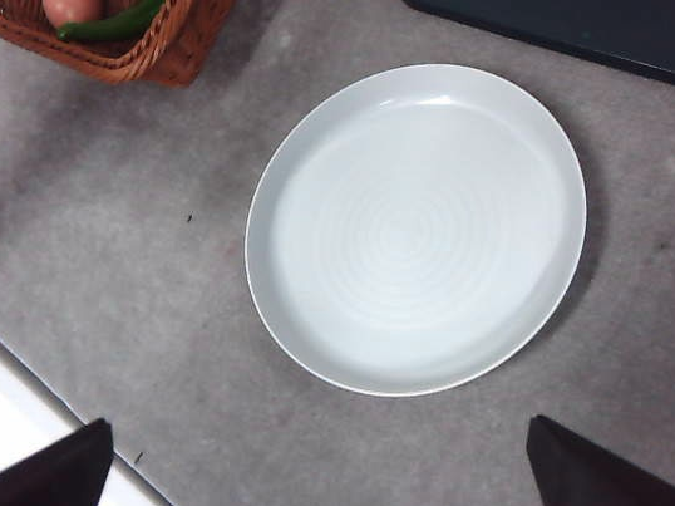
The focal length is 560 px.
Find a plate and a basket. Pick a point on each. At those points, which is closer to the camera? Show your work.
Plate: at (417, 226), depth ≈ 31.5 cm
Basket: at (168, 55), depth ≈ 37.7 cm
Compare the depths: 31.5 < 37.7
Closer: plate
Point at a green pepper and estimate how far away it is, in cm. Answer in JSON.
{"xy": [129, 24], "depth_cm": 39.7}
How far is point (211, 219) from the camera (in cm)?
37.9
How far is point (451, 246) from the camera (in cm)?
30.5
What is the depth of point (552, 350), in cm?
27.7
